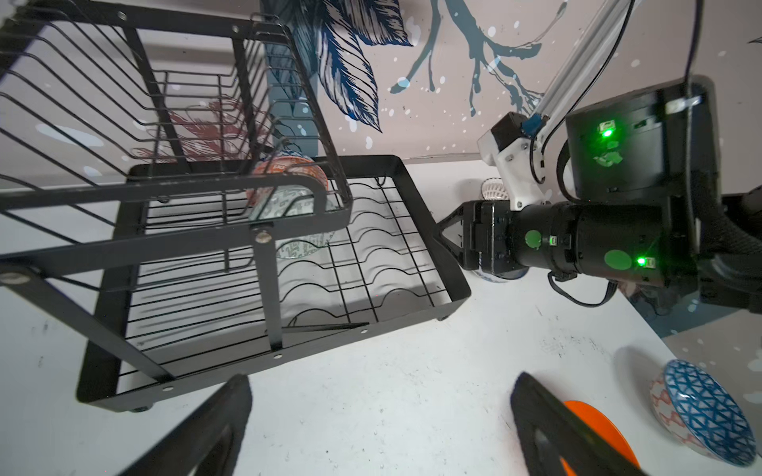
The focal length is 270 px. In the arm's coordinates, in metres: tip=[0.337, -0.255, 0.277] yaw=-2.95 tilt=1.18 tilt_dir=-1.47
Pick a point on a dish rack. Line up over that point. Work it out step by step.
Dish rack: at (139, 250)
Spot straight below the gripper: (322, 447)
Offset right in the image ≈ -0.109 m
Offset up in the image ≈ 0.054 m
Image right, in the arm's axes = (cos(yaw), sin(yaw)) = (cos(-2.95), sin(-2.95)) = (-0.982, -0.190)
Image up, in the arm's axes = (-sin(yaw), cos(yaw)) = (0.190, -0.982)
Move = offset right × image right + offset up × image up = -0.109 × (-0.982, -0.190) + 0.054 × (0.190, -0.982) = (0.117, -0.032) m
New position = tip + move = (0.337, -0.255) + (0.117, -0.032) = (0.454, -0.287) m
Length of the move = √(0.117² + (-0.032)²) = 0.121 m
Lined up already (within 0.02 m)? 0.121 ≥ 0.02, so no
